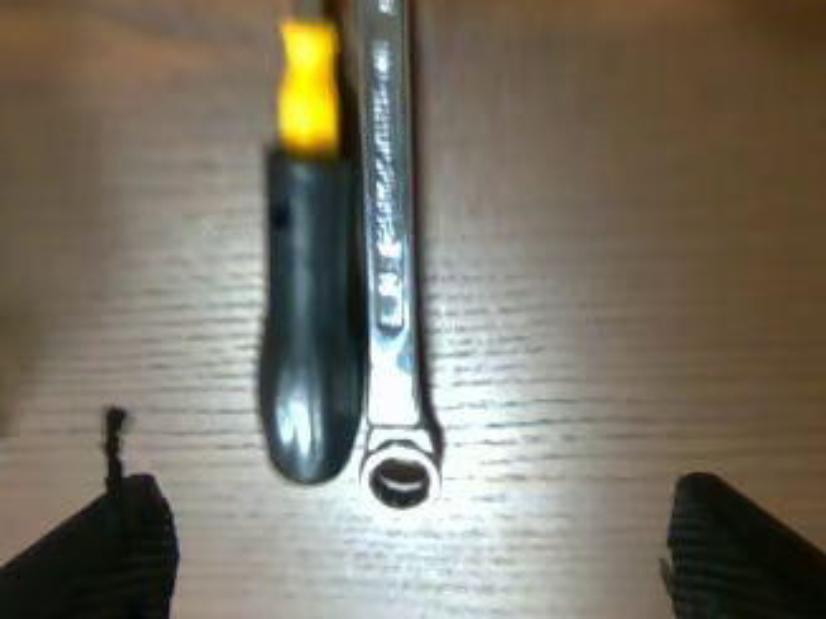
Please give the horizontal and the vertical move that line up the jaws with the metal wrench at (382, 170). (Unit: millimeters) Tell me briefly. Shift it 7 mm left and 17 mm up.
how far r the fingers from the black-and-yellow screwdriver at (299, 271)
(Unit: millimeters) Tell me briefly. 75 mm, roughly.
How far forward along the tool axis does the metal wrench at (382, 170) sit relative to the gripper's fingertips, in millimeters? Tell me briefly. Around 81 mm forward.
